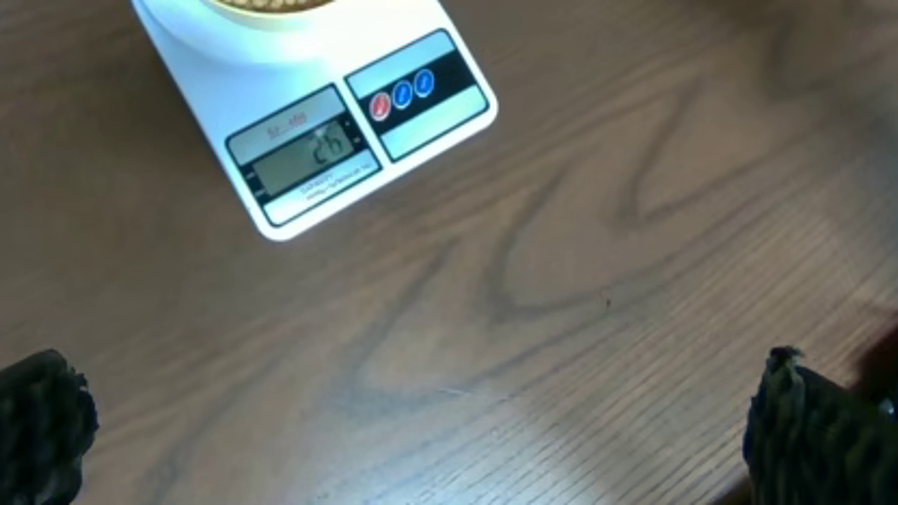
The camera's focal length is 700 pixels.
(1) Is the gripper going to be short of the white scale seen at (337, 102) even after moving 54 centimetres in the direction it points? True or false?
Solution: false
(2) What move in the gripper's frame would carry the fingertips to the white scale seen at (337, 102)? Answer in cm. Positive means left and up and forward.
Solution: (4.9, -7.1, 28.6)
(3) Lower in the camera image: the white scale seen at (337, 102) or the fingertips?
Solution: the fingertips
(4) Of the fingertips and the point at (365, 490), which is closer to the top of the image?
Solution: the fingertips
